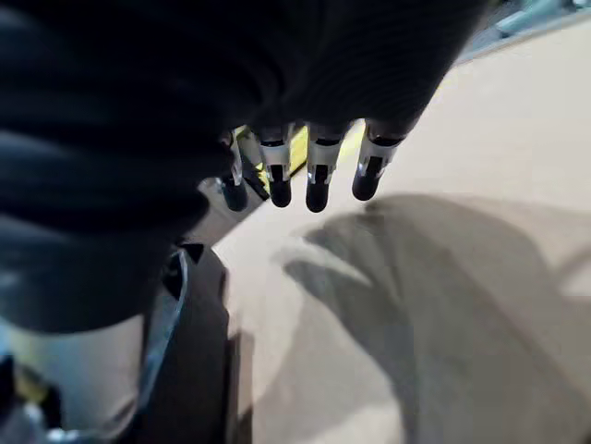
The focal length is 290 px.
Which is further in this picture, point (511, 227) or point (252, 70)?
point (511, 227)

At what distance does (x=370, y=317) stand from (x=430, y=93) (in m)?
0.07

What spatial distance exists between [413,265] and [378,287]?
0.051ft

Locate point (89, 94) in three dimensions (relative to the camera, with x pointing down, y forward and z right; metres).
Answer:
(-0.021, 0.044, -0.029)

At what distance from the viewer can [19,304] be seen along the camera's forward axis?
5.5 cm

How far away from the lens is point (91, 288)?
0.193ft

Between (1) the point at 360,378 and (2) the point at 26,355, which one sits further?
(1) the point at 360,378

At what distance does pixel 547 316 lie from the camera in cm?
6.9

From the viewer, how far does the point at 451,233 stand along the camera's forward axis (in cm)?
10.7

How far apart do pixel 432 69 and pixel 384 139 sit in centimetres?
4.0

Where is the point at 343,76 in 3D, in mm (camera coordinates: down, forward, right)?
(-36, 67, 14)

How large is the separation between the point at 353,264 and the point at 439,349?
0.188 feet

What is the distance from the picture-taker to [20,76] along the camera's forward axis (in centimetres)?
4.3

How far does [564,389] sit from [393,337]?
0.04 metres

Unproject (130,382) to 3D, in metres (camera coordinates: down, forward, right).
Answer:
(0.038, 0.076, -0.039)

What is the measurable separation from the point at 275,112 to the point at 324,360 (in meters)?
0.09

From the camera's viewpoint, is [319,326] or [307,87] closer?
[307,87]

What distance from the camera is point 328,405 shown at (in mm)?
95

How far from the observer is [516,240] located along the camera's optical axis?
87 millimetres

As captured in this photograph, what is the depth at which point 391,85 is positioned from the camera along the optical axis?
0.231 ft

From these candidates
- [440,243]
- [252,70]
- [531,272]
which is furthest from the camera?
[440,243]

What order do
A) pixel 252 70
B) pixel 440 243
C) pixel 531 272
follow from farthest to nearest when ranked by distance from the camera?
pixel 440 243, pixel 531 272, pixel 252 70

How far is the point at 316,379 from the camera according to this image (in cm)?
10.5
